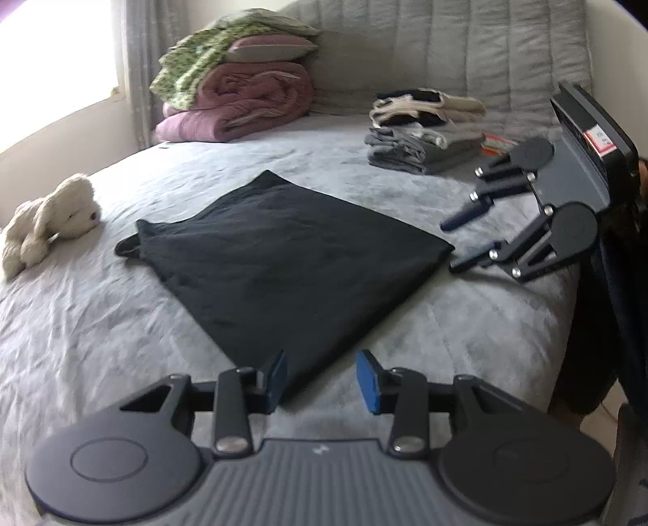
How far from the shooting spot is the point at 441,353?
186 millimetres

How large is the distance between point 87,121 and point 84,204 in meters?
2.119

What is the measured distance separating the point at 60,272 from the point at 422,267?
50.2 centimetres

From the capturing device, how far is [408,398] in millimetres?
84

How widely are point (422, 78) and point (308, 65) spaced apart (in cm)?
57.3

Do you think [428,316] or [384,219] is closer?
[428,316]

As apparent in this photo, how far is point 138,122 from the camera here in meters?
1.808

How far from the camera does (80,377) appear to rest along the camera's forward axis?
18.4 cm

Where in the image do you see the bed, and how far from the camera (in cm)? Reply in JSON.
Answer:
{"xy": [101, 324], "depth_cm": 23.9}

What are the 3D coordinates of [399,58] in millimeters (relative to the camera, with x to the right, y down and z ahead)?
(279, -801, 825)

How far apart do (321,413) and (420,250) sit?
0.185 metres

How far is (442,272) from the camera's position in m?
0.256

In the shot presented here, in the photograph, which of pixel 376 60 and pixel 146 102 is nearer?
pixel 376 60

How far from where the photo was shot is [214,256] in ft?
0.931

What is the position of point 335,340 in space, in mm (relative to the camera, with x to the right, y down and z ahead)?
(10, 38, 203)

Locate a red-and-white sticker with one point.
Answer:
[598, 142]

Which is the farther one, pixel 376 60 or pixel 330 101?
pixel 330 101

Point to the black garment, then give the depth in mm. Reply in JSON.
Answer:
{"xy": [284, 259], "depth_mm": 274}

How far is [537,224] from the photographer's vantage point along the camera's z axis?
194 millimetres

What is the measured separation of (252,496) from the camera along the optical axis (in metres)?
0.042
